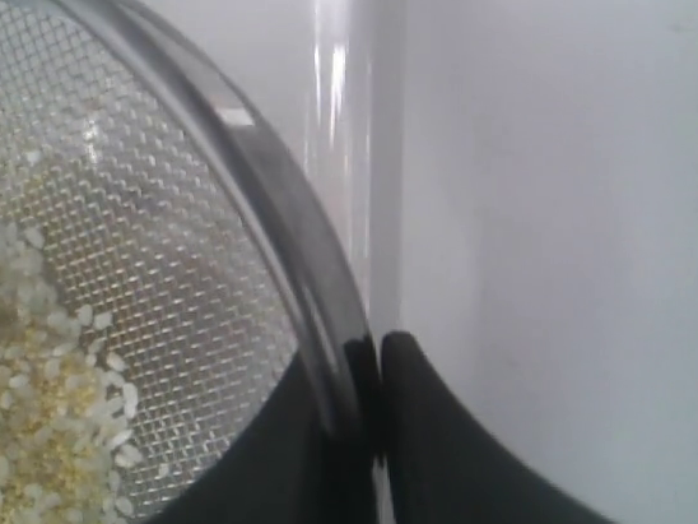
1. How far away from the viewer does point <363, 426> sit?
9.3 centimetres
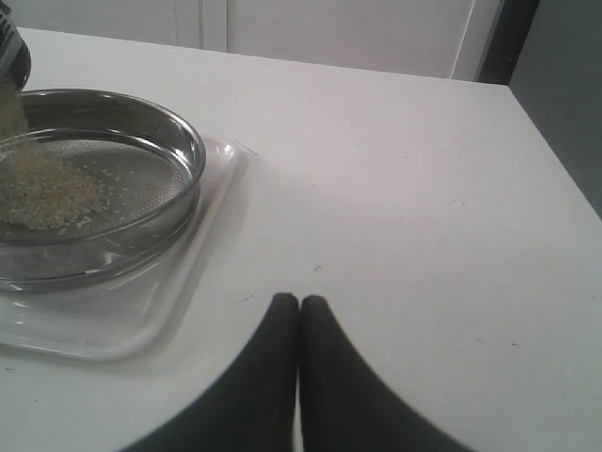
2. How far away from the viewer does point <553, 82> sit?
61.5 centimetres
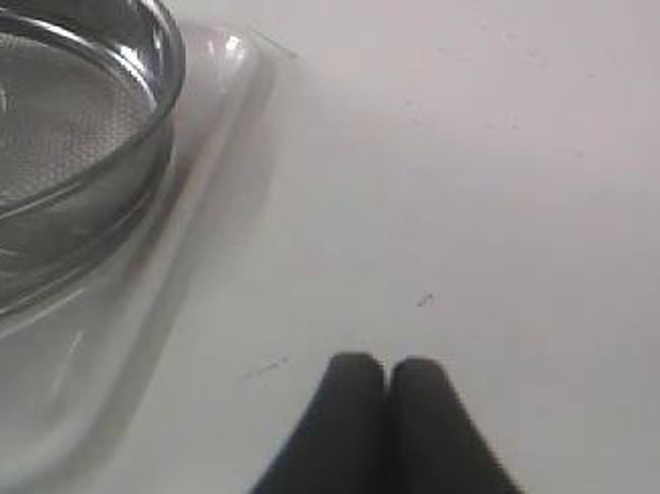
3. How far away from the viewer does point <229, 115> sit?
42.0 centimetres
